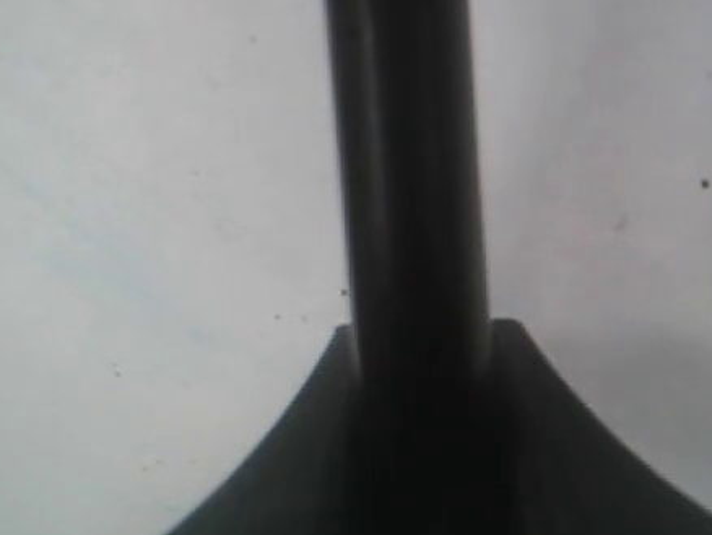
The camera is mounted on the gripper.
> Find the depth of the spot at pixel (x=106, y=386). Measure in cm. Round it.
Looks like 18 centimetres.
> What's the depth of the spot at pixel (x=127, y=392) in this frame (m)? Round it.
I'd estimate 0.18 metres.
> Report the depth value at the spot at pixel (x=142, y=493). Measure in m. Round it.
0.20 metres.
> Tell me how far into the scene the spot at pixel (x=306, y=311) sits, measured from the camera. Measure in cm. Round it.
The spot at pixel (x=306, y=311) sits about 16 centimetres away.
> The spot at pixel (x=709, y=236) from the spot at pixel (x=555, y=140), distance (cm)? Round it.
roughly 3 centimetres
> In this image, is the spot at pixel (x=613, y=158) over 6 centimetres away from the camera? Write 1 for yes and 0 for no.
1
